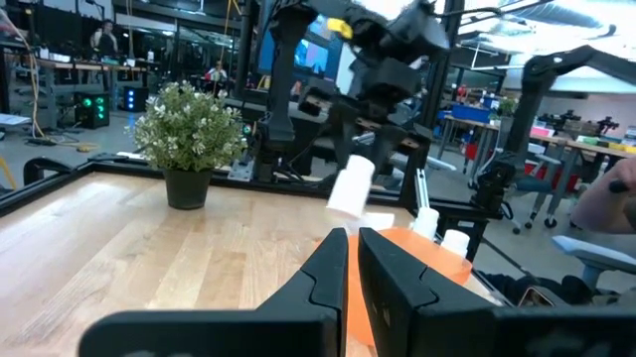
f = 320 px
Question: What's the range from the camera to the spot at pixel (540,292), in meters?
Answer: About 0.398 m

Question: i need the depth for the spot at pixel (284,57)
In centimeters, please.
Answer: About 66.6 cm

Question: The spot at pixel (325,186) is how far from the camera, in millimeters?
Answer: About 755 mm

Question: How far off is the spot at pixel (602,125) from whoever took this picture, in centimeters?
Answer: About 270.9 cm

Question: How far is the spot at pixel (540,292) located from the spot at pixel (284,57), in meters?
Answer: About 0.593 m

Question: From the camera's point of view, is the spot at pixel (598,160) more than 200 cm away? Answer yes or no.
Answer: Yes

